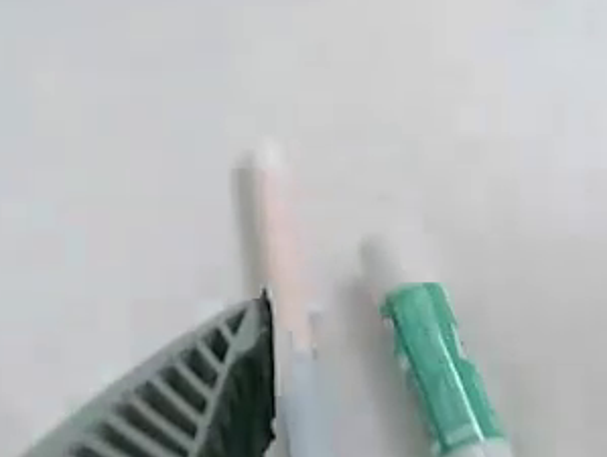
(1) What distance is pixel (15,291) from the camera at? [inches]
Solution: 11.2 in
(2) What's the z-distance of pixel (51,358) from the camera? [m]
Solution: 0.272 m
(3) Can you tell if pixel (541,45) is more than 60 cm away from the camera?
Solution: no
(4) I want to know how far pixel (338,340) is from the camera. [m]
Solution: 0.264 m
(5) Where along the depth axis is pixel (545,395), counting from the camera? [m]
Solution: 0.251 m
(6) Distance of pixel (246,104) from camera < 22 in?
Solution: yes
